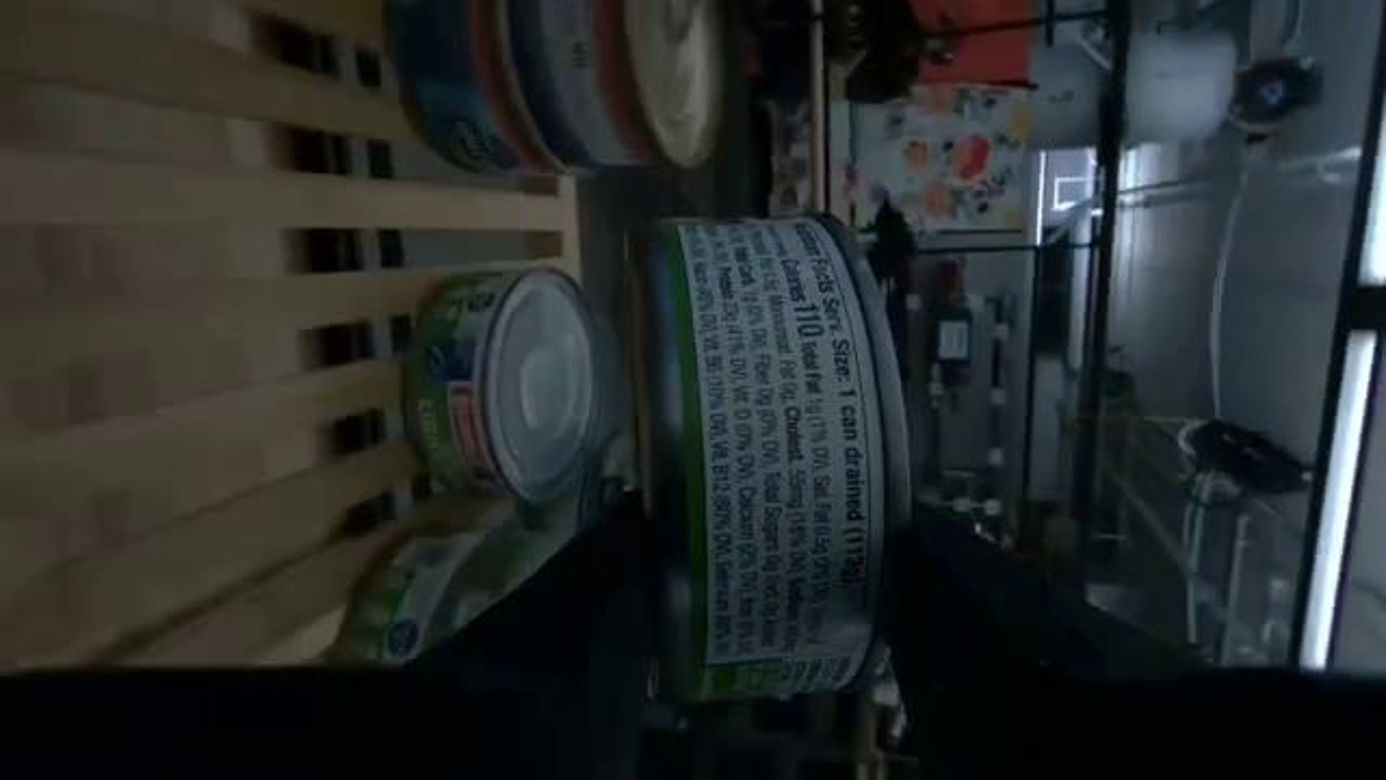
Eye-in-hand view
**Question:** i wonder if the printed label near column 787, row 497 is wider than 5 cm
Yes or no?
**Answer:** No

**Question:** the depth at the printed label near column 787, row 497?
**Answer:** 8.6 cm

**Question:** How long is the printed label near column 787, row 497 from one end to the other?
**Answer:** 6.6 cm

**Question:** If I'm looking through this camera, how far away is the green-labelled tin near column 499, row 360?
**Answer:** 22.0 cm

